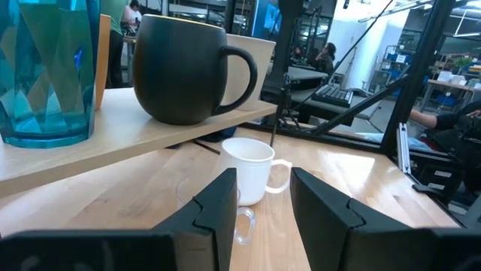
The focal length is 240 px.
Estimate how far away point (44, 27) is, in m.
0.158
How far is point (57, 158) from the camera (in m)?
0.176
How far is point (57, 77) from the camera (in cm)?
17.3
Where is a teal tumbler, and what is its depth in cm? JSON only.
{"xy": [49, 27], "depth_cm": 16.0}
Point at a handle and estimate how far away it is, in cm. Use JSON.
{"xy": [229, 51], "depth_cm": 25.3}
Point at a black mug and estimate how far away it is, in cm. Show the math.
Pixel: (183, 49)
Opposite edges: (133, 64), (254, 84)
Span in pixels = √((254 - 133)² + (84 - 64)²) = 123 px
True span ≈ 12.6 cm
Depth = focal length · true span / span in pixels = 240 · 12.6 / 123 = 24.6 cm
